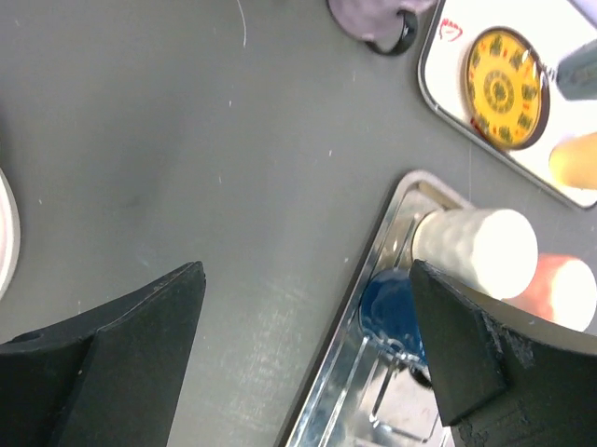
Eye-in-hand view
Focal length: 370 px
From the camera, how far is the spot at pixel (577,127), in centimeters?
I'd estimate 51.3 centimeters.
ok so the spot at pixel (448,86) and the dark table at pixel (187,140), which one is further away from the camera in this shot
I think the spot at pixel (448,86).
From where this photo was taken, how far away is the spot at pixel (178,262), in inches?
About 11.7 inches.
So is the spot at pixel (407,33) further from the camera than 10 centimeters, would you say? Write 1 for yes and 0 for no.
1
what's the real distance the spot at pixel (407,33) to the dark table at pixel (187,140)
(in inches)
Close to 8.1 inches.
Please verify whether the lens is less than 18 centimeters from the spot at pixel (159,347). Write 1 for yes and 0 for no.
1
